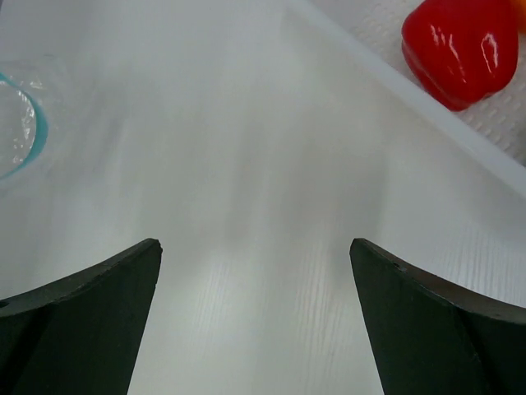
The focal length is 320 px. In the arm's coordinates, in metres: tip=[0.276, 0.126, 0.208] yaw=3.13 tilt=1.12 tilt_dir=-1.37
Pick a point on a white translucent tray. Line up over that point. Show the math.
White translucent tray: at (366, 26)
Where the gripper would land: (329, 256)
Gap right in the image ≈ 0.050 m
Gap up in the image ≈ 0.242 m
Image right, in the arm's axes = (cos(yaw), sin(yaw)) = (cos(3.13), sin(3.13)) = (-1.000, 0.012)
Image up, in the arm's axes = (-sin(yaw), cos(yaw)) = (-0.012, -1.000)
Move = gap right × image right + gap up × image up = 0.050 × (-1.000, 0.012) + 0.242 × (-0.012, -1.000) = (-0.053, -0.241) m
Goal = tip + move = (0.276, 0.126) + (-0.053, -0.241) = (0.223, -0.115) m
Distance to move = √((-0.053)² + (-0.241)²) = 0.247 m
Already lined up (within 0.02 m)? 0.247 ≥ 0.02, so no
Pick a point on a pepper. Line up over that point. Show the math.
Pepper: at (459, 43)
Where the gripper would land: (329, 256)
Gap right in the image ≈ 0.118 m
Gap up in the image ≈ 0.157 m
Image right, in the arm's axes = (cos(yaw), sin(yaw)) = (cos(3.13), sin(3.13)) = (-1.000, 0.012)
Image up, in the arm's axes = (-sin(yaw), cos(yaw)) = (-0.012, -1.000)
Move = gap right × image right + gap up × image up = 0.118 × (-1.000, 0.012) + 0.157 × (-0.012, -1.000) = (-0.120, -0.156) m
Goal = tip + move = (0.276, 0.126) + (-0.120, -0.156) = (0.156, -0.030) m
Distance to move = √((-0.120)² + (-0.156)²) = 0.197 m
Already lined up (within 0.02 m)? 0.197 ≥ 0.02, so no
